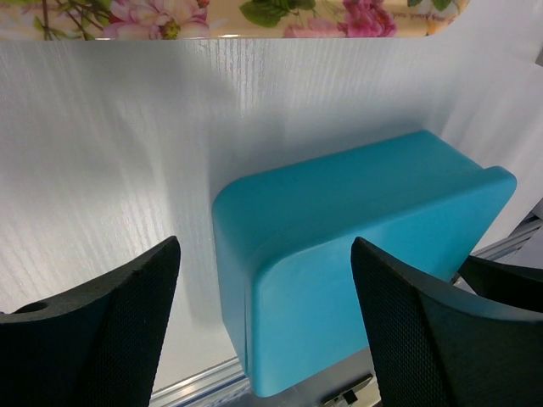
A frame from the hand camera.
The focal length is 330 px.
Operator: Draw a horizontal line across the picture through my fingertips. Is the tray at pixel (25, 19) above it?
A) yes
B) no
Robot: A) yes
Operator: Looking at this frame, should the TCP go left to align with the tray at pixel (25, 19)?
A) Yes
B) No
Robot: A) Yes
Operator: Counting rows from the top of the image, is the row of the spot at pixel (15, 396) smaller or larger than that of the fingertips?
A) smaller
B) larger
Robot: B) larger
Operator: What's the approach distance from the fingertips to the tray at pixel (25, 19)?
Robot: 0.023 meters
